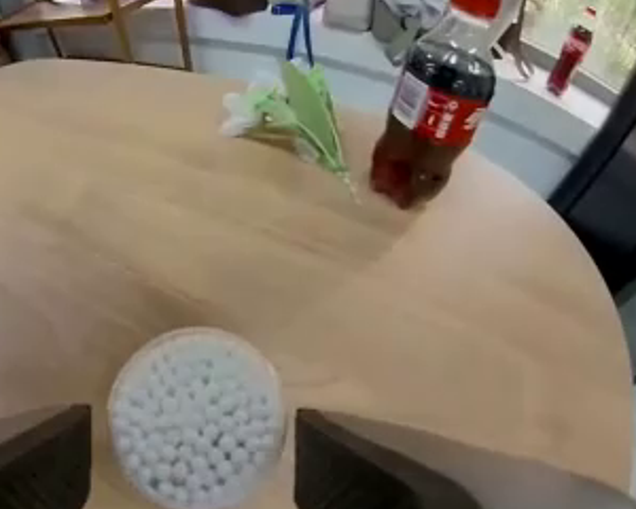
<question>For this image, is the camera closer to the surface at (304, 395) or not, when compared with the surface at (191, 39)?
a) No b) Yes</question>
<answer>b)</answer>
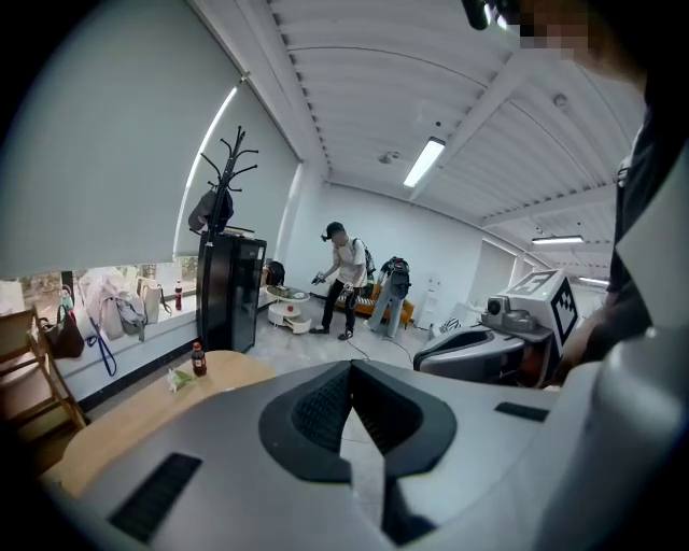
<question>For this image, is the camera closer to the surface at (408, 229) or not, when compared with the surface at (250, 347)?
a) No b) Yes</question>
<answer>a)</answer>
